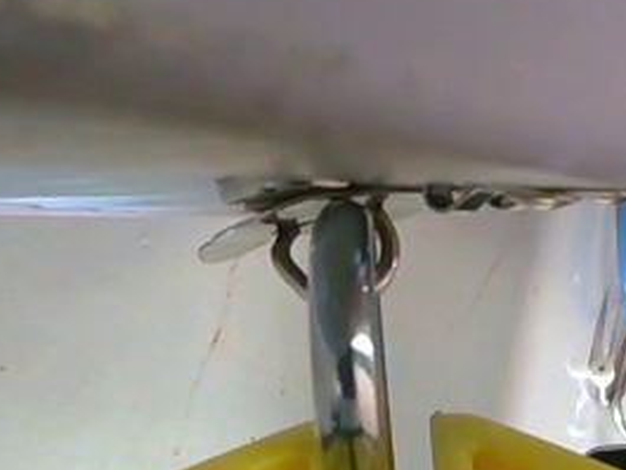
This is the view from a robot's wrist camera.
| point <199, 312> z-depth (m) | 0.19 |
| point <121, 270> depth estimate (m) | 0.17 |
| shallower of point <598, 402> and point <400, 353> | point <400, 353> |
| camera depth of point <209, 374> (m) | 0.19 |
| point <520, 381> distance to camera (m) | 0.36 |
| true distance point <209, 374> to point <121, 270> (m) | 0.04 |
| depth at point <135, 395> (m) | 0.18 |
